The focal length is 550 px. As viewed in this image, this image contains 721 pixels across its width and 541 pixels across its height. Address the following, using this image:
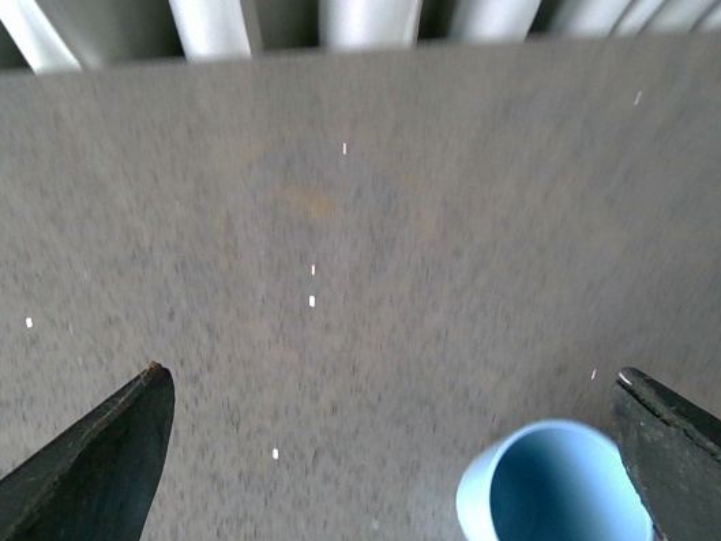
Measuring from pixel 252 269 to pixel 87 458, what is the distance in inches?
13.14

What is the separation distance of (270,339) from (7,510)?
31.7 cm

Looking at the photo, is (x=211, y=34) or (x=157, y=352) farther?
(x=211, y=34)

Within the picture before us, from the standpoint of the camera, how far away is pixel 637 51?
1.796 feet

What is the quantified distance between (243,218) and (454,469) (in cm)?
23.7

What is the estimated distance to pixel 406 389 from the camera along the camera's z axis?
1.217ft

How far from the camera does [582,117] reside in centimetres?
49.9

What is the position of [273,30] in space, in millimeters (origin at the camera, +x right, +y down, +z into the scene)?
(-81, -222, 499)

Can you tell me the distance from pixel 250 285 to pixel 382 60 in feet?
0.858

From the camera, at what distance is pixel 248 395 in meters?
0.359

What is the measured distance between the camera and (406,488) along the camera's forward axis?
343mm

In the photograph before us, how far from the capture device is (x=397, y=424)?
14.17 inches

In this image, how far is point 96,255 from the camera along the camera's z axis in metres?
0.397

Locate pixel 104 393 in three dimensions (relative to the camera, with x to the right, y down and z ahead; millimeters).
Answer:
(-170, 81, 352)

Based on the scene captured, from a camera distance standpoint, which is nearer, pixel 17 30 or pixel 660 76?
pixel 17 30

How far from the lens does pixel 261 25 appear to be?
485 mm

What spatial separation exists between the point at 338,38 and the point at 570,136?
231 millimetres

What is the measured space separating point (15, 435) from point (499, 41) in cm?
52.6

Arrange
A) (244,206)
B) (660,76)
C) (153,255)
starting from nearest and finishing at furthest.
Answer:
(153,255) < (244,206) < (660,76)

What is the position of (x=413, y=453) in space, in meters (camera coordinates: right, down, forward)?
(0.034, 0.118, 0.352)

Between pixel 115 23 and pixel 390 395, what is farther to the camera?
pixel 115 23

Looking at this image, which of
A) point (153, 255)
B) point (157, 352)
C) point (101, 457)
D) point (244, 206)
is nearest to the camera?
point (101, 457)

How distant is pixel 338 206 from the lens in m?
0.433
